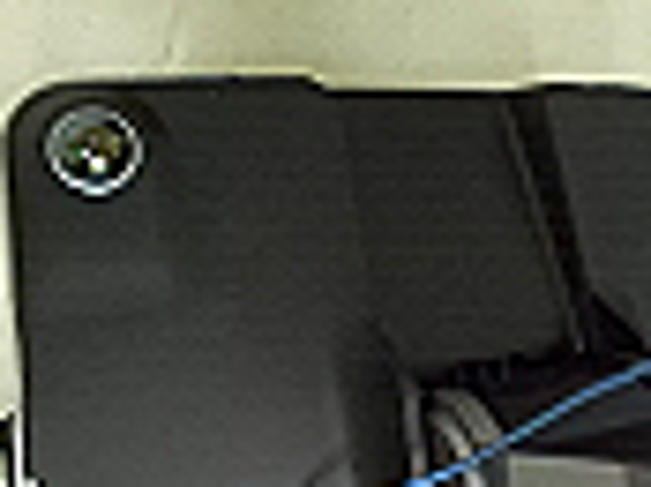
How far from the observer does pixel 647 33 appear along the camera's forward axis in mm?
997

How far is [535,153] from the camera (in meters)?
0.58

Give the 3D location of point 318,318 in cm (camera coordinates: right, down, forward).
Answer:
(-0.4, 5.0, 46.0)

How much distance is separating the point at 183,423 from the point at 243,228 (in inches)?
5.12

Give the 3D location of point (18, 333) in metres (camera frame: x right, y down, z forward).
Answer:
(-0.178, 0.053, 0.423)

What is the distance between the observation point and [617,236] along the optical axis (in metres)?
0.56

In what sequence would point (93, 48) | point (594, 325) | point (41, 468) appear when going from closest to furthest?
point (41, 468) < point (594, 325) < point (93, 48)

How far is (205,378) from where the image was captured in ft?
1.44

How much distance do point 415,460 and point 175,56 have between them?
53.4cm

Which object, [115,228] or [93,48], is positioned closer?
[115,228]

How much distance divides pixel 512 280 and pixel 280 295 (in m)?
0.20

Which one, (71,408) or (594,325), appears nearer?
(71,408)

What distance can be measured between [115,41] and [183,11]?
3.23 inches

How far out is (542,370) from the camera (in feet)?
1.56

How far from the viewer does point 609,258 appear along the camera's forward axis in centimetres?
54.8

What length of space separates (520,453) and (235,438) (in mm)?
177

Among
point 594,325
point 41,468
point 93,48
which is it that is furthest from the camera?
point 93,48

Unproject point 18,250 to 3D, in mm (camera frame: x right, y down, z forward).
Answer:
(-181, 5, 429)

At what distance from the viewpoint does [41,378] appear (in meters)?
0.42

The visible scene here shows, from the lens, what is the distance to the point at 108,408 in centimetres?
42.6

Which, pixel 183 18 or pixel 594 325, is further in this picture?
pixel 183 18

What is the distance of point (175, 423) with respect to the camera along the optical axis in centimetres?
43.1

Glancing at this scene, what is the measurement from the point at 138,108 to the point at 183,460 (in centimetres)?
22.7
